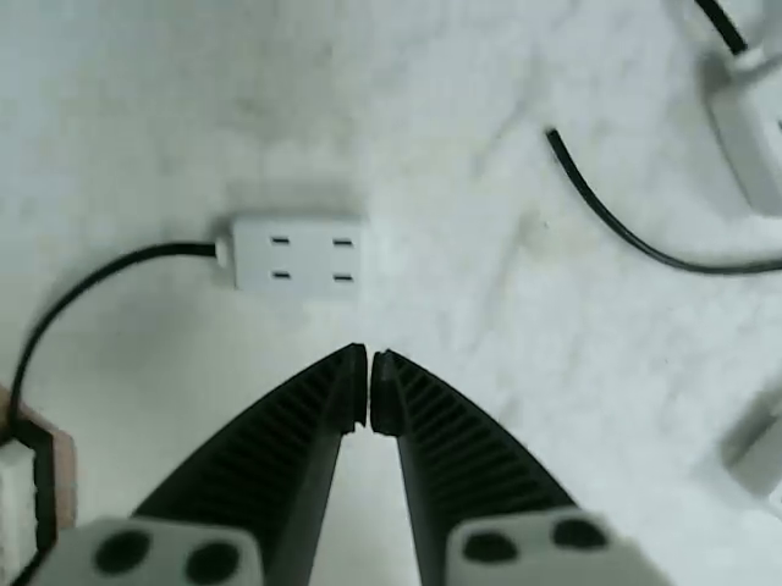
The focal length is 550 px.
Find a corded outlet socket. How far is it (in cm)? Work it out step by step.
Pixel: (306, 256)
Opposite edges: (232, 256), (359, 258)
Size in the image = √((359 − 232)² + (258 − 256)²) = 127 px
Real size ≈ 4.5 cm
Distance from the camera = focal length × real size ÷ size in the image = 550 × 4.5 ÷ 127 = 19.5 cm
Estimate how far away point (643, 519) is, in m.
0.231
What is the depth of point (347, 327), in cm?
21.6
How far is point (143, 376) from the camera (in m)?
0.220
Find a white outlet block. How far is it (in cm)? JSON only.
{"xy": [17, 458], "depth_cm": 21.5}
